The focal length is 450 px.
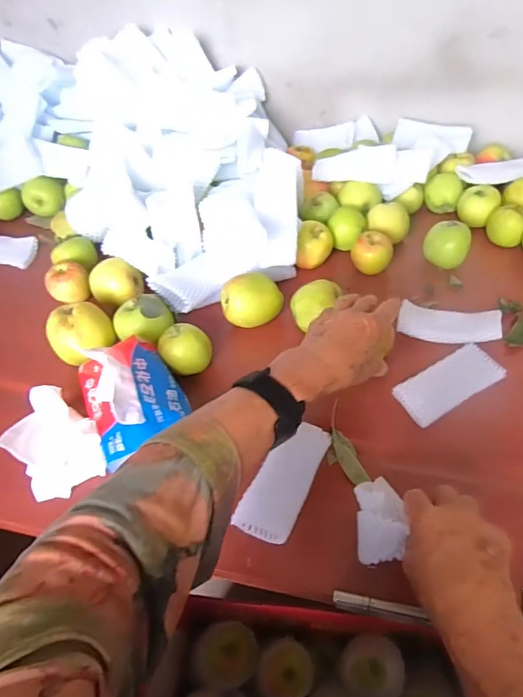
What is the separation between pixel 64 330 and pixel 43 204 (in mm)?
371

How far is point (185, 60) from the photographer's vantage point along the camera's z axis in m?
0.826

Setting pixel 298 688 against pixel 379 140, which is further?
pixel 379 140

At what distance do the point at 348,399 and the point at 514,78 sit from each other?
2.004ft

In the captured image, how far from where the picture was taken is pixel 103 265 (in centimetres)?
62.9

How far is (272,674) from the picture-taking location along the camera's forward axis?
51.3cm

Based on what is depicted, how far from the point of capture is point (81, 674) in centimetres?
19.3

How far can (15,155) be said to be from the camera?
84.6 centimetres

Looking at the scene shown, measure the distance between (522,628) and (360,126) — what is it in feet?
2.594

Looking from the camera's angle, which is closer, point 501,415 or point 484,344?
point 501,415

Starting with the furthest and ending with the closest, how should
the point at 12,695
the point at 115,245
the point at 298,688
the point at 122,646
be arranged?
the point at 115,245, the point at 298,688, the point at 122,646, the point at 12,695

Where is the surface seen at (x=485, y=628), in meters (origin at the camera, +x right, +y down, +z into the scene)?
(0.138, 0.173, 0.252)

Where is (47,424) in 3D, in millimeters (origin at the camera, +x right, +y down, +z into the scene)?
(-220, 83, 490)

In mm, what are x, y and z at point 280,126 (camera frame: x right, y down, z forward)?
(43, -405, 883)

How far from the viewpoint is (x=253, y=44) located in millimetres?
793

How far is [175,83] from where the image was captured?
0.831 m

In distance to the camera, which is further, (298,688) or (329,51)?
(329,51)

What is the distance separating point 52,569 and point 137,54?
0.819 metres

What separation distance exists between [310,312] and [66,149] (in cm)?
52.7

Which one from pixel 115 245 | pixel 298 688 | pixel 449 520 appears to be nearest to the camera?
pixel 449 520

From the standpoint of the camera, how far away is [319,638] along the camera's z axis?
0.601m

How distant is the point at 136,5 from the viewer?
2.687ft

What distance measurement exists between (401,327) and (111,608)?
435 mm
